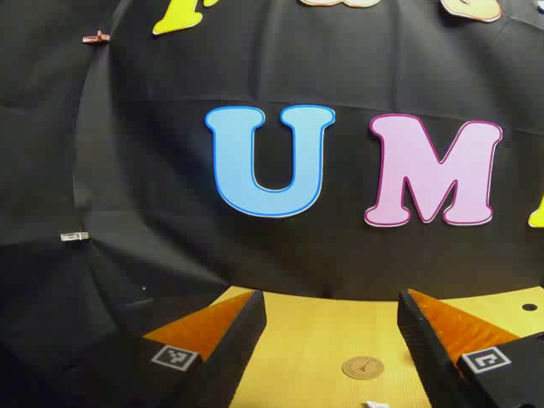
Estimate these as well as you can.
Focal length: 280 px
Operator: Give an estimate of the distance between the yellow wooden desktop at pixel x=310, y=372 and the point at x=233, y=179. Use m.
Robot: 0.562m
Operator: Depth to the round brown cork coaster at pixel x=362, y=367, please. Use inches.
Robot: 18.9in
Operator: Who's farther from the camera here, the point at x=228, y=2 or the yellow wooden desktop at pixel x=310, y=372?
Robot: the point at x=228, y=2
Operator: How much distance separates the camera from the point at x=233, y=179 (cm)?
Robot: 70.8cm
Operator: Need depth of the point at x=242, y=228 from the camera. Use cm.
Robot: 76.2cm
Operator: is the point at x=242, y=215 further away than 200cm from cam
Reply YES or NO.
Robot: NO
